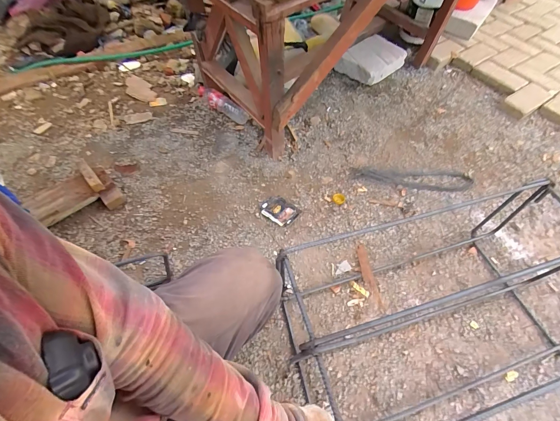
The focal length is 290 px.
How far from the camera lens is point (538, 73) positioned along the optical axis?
45.22 inches

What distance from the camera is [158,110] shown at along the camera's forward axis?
3.676 feet

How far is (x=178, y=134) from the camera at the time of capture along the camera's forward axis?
105.8cm

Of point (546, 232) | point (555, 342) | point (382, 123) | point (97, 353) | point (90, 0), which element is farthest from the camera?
point (90, 0)

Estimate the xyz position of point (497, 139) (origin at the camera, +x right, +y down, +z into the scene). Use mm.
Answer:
(785, -256, 1045)

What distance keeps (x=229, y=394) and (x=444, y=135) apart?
1110mm

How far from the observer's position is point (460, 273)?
81.7 centimetres

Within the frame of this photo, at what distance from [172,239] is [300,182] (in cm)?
44.3

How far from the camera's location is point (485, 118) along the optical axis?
3.620 ft

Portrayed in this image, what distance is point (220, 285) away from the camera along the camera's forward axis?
0.515m

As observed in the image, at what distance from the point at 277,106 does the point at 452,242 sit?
657 millimetres

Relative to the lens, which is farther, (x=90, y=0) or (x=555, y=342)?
(x=90, y=0)

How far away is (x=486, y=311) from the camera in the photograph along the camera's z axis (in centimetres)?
75.9

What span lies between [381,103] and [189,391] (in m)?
1.169

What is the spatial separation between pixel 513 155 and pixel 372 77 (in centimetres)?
58.0

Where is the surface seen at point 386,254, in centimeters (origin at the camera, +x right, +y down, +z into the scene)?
(31.2, 12.9, 85.0)

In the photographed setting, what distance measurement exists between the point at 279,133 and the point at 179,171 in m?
0.361

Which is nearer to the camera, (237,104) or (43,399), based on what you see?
(43,399)

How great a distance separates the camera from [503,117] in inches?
42.74

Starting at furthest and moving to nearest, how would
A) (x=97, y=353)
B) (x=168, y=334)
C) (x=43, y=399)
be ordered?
(x=168, y=334), (x=97, y=353), (x=43, y=399)

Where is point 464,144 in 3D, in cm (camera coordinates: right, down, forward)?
(66.8, -23.8, 105.0)

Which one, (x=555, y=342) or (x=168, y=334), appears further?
(x=555, y=342)

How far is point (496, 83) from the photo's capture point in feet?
3.790
